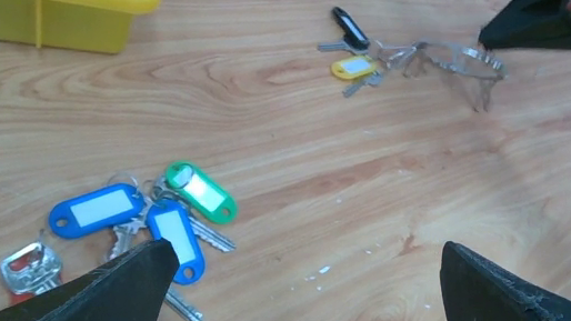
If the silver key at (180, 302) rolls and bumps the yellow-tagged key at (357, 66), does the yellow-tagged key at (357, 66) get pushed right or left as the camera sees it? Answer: Right
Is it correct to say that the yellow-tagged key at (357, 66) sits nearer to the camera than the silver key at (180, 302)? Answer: No
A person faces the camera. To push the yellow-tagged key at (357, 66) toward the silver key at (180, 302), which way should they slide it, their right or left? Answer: Right
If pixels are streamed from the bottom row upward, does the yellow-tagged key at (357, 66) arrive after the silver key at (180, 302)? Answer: Yes
